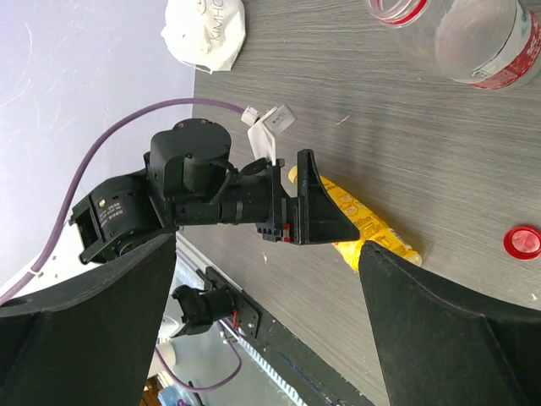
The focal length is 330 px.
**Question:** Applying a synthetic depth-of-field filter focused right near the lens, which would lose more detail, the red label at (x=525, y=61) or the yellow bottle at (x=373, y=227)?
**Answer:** the yellow bottle

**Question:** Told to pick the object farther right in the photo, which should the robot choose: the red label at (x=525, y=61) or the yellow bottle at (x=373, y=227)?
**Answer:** the red label

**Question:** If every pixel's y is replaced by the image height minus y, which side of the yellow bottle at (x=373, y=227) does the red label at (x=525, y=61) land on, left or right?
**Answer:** right

